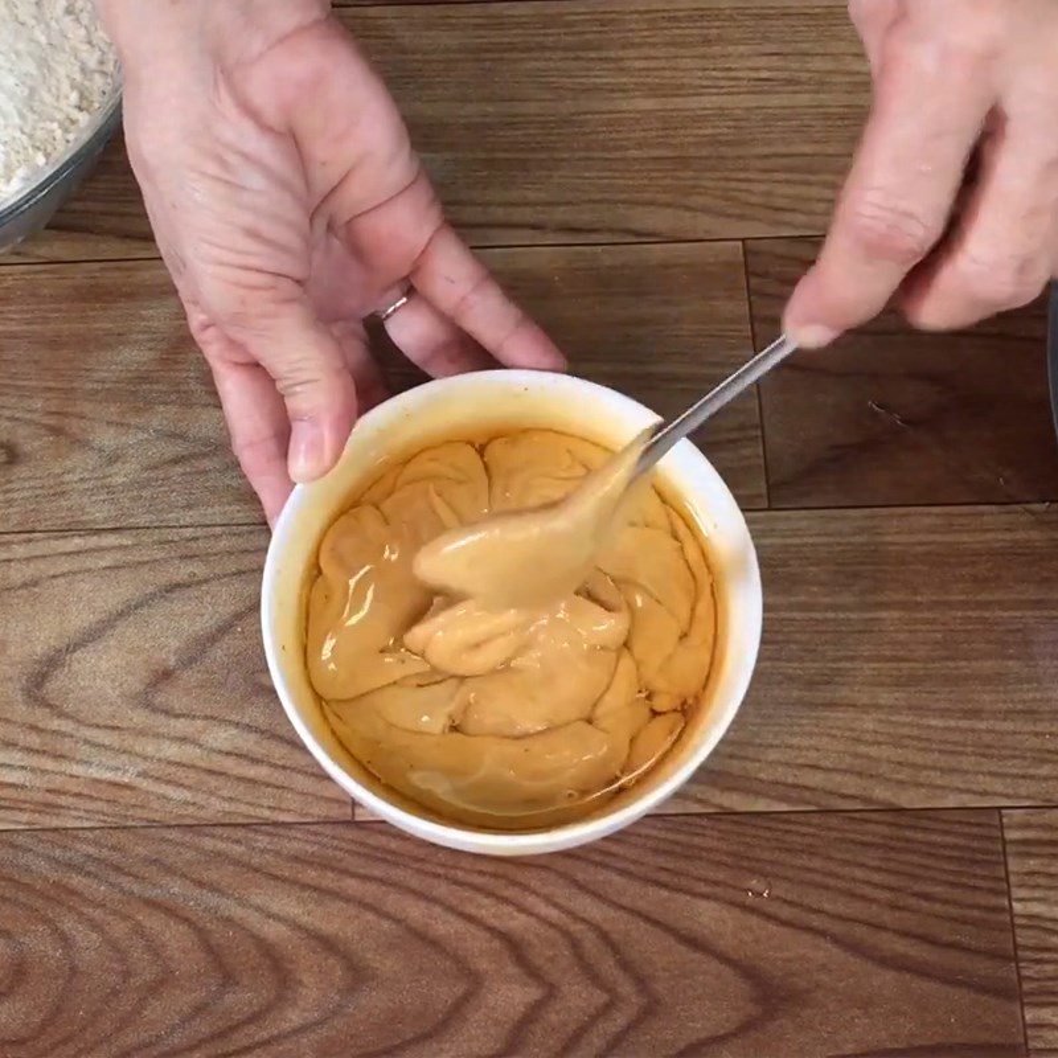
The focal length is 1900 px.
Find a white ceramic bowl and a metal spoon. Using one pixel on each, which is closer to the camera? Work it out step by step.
White ceramic bowl: pixel (471, 423), depth ~ 57.0 cm
Metal spoon: pixel (713, 402), depth ~ 51.3 cm
Compare the depths: 51.3 < 57.0
Closer to the camera: metal spoon
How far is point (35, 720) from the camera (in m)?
0.578
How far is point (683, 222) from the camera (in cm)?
63.2
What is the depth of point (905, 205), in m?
0.451
